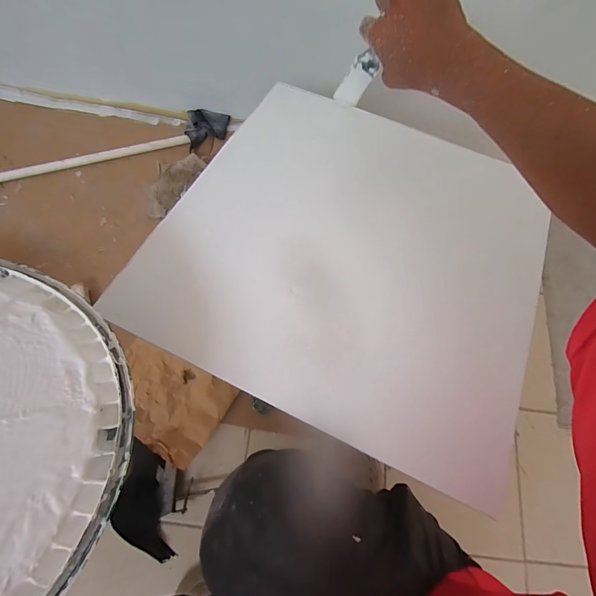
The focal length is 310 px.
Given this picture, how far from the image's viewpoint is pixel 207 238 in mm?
408

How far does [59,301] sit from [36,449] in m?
0.12

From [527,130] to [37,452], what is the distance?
1.514 ft

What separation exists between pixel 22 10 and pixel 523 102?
1133mm

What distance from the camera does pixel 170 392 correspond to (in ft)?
2.16

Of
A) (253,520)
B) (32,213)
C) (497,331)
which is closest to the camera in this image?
(253,520)

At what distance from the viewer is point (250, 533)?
246 millimetres

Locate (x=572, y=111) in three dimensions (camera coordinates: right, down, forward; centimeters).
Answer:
(22.1, -15.0, 25.1)

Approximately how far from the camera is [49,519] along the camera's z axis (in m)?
0.20

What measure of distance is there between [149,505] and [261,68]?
1032 mm

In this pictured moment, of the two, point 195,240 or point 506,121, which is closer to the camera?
point 506,121

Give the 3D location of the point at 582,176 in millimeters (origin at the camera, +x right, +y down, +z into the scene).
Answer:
(228, -97, 249)

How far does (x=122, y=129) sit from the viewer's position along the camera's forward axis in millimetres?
876

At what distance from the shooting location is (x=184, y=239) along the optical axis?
0.40 meters

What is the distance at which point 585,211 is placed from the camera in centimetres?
25.7

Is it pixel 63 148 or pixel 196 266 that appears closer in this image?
pixel 196 266

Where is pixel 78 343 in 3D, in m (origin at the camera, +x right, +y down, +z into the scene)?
(-0.179, 0.037, 0.253)

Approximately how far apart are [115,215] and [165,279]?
1.879 ft

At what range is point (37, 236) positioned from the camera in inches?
31.13

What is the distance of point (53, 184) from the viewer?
31.99 inches

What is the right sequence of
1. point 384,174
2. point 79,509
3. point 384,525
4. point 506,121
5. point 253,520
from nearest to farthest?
point 79,509, point 253,520, point 506,121, point 384,525, point 384,174

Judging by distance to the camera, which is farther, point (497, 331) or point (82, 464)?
point (497, 331)

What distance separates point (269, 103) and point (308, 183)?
6.54 inches
